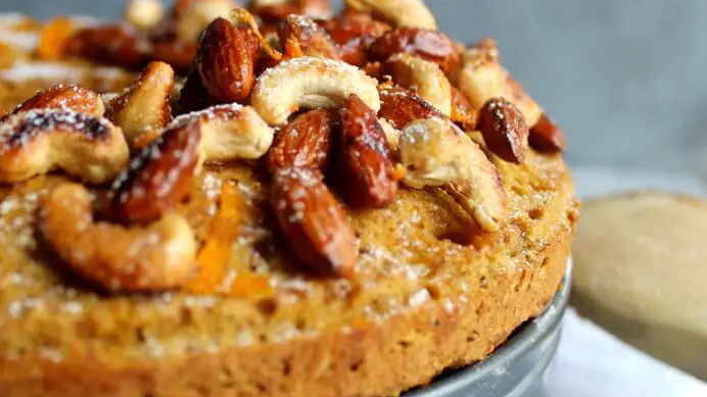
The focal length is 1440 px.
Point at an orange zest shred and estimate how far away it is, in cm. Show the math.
Location: (219, 241)
Edges: (201, 292), (237, 186)
Size in the image = √((237 − 201)² + (292 − 186)²) = 112 px
True size ≈ 2.0 cm
Depth = focal length × true size / size in the image = 1440 × 2.0 / 112 = 25.7 cm
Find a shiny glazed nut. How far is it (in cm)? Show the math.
Location: (115, 244)
Edges: (40, 219), (191, 268)
Size in the image = √((191 − 40)² + (268 − 219)²) = 159 px
True size ≈ 2.7 cm
Depth = focal length × true size / size in the image = 1440 × 2.7 / 159 = 24.5 cm
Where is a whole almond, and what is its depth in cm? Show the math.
Location: (365, 157)
Edges: (352, 95), (375, 207)
Size in the image = √((375 − 352)² + (207 − 95)²) = 114 px
True size ≈ 2.1 cm
Depth = focal length × true size / size in the image = 1440 × 2.1 / 114 = 26.5 cm
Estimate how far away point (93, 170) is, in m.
0.257
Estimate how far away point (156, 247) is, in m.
0.240
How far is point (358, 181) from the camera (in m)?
0.261
